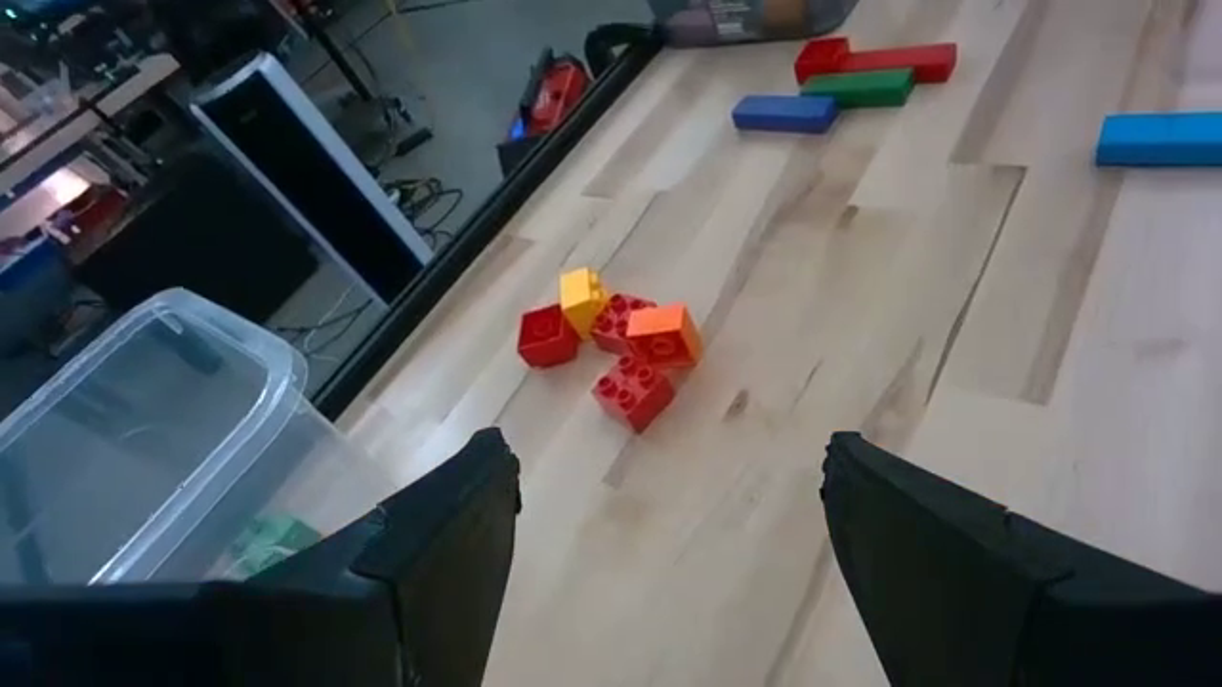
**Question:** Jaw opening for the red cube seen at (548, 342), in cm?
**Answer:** 3.8cm

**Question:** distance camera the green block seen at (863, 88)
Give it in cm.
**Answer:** 42.7cm

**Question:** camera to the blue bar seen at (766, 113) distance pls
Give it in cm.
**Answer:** 45.5cm

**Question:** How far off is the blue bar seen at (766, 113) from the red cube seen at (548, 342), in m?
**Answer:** 0.240m

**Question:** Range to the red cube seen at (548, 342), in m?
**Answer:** 0.379m

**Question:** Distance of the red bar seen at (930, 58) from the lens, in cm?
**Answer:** 41.8cm

